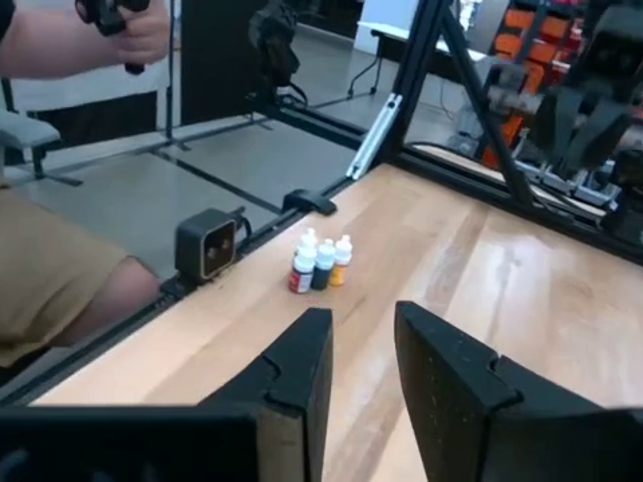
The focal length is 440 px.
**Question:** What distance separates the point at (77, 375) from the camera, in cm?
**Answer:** 26.6 centimetres

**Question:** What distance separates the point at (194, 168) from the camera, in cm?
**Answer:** 235.1 centimetres

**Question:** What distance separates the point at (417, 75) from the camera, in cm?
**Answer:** 63.5 centimetres

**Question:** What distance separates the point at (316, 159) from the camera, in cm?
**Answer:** 281.7 centimetres

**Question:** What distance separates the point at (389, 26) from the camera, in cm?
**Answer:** 455.9 centimetres

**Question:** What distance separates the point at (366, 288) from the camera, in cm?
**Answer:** 40.9 centimetres

